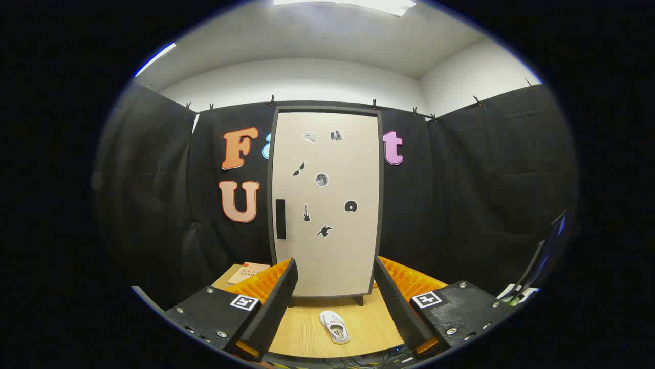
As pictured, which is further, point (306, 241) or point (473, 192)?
point (473, 192)

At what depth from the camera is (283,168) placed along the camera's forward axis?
19.99 inches

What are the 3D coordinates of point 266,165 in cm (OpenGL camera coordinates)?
(-42.9, 19.3, -101.8)

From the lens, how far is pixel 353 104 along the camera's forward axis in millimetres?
1145

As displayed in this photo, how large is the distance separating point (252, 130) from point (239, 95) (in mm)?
551

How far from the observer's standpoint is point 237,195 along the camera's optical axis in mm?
985

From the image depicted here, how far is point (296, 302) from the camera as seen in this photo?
591 millimetres

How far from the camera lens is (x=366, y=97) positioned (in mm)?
1256

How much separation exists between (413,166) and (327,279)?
1.093 metres

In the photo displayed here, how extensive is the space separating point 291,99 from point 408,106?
1.083m

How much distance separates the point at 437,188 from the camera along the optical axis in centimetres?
109.5

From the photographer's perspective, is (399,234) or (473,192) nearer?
(473,192)

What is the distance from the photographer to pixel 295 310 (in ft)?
1.723

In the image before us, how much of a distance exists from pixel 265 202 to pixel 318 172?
632 millimetres

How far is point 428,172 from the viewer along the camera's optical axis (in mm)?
1180

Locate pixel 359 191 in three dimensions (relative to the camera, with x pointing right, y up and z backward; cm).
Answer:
(8.6, -0.3, -52.9)

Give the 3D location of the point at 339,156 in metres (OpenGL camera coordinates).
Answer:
(0.022, 0.128, -0.523)

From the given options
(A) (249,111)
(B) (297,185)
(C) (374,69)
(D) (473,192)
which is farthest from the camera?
(C) (374,69)

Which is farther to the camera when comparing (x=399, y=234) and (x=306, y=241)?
(x=399, y=234)

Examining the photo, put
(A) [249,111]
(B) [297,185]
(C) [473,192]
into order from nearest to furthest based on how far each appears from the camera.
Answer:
(B) [297,185] → (C) [473,192] → (A) [249,111]

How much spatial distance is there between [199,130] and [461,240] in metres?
2.175

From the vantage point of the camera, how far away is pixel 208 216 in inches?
37.87

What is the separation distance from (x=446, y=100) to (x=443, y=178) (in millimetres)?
908
